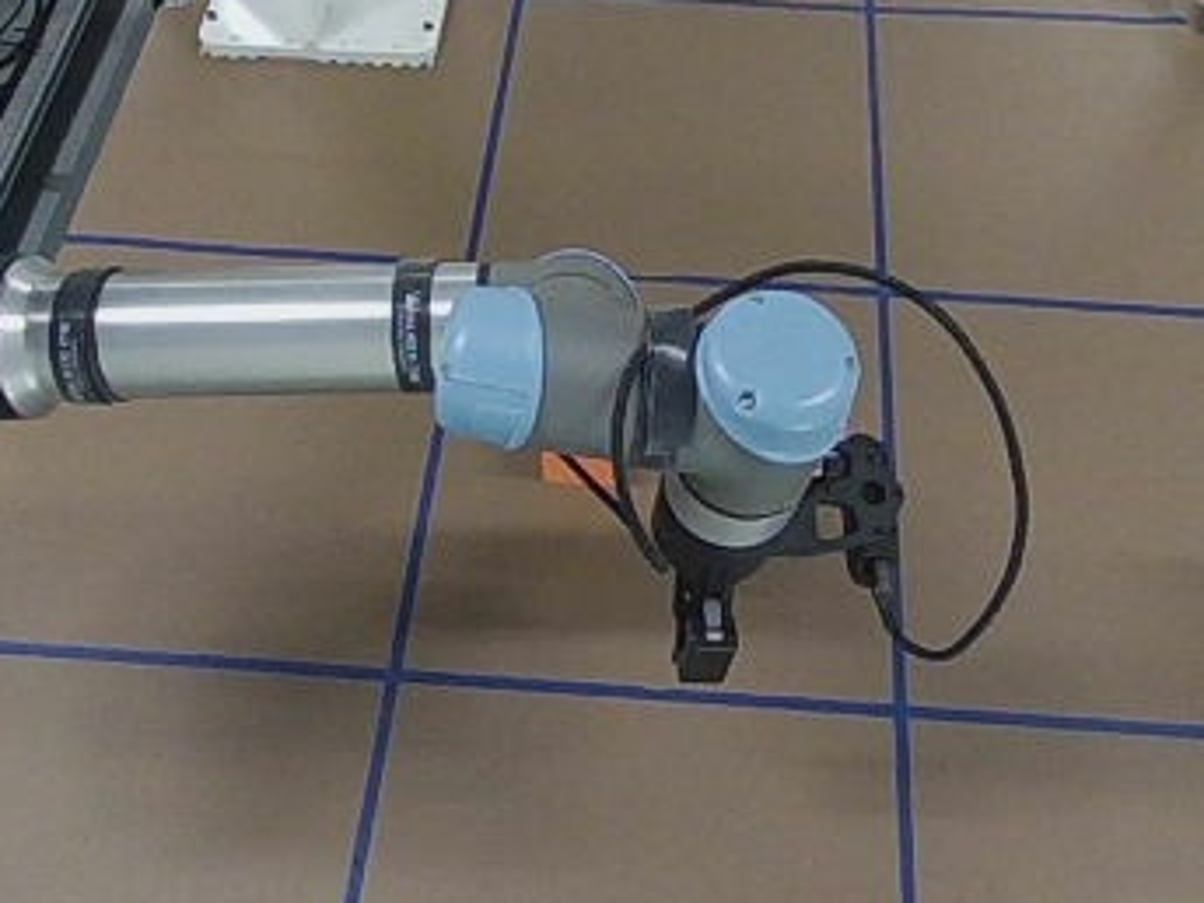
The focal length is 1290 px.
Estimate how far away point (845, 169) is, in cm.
132.5
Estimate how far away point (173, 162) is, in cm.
132.2
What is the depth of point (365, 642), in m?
1.03
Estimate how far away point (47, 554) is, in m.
1.08
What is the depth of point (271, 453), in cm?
113.0
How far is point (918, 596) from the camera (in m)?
1.05
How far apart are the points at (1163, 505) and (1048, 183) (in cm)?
36.3
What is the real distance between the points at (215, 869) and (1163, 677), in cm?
73.6
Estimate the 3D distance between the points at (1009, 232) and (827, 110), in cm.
23.4
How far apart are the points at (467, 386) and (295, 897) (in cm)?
54.6
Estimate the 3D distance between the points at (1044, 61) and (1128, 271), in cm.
28.8
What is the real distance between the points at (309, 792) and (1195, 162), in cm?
103.0
